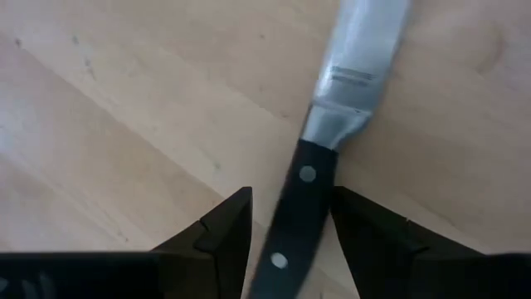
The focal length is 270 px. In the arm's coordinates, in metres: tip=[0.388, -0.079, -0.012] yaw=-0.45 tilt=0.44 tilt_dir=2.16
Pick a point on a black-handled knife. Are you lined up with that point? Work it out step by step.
Black-handled knife: pixel (309, 179)
Spot straight below the gripper: (292, 196)
Gap right in the image: about 0.009 m
Gap up in the image: about 0.011 m
Image right, in the arm's axes = (cos(yaw), sin(yaw)) = (cos(-0.45), sin(-0.45)) = (0.900, -0.435)
Image up, in the arm's axes = (-sin(yaw), cos(yaw)) = (0.435, 0.900)
Move = gap right * image right + gap up * image up = 0.009 * (0.900, -0.435) + 0.011 * (0.435, 0.900) = (0.013, 0.006) m
Goal = tip + move = (0.388, -0.079) + (0.013, 0.006) = (0.401, -0.073) m
Distance to move = sqrt(0.013^2 + 0.006^2) = 0.014 m
Lined up (within 0.02 m)? 0.014 < 0.02, so yes
